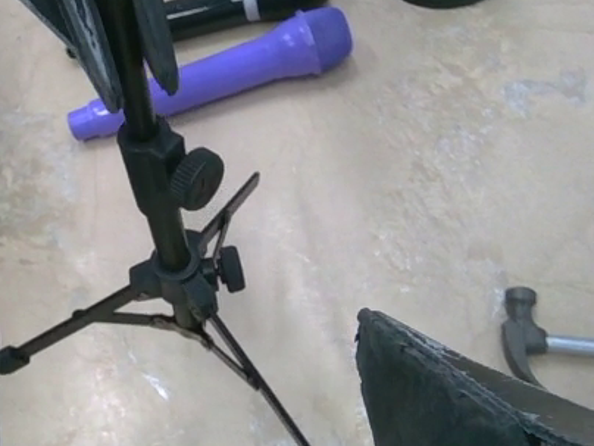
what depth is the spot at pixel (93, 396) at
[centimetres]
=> Somewhere near 42.1 cm.
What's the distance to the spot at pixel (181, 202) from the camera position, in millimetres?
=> I'd say 216 mm.
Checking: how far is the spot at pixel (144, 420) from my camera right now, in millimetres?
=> Estimated at 411 mm.
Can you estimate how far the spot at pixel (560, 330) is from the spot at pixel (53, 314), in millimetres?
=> Just about 336 mm.
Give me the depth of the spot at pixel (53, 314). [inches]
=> 17.8 in.
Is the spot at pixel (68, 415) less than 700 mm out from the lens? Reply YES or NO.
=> YES
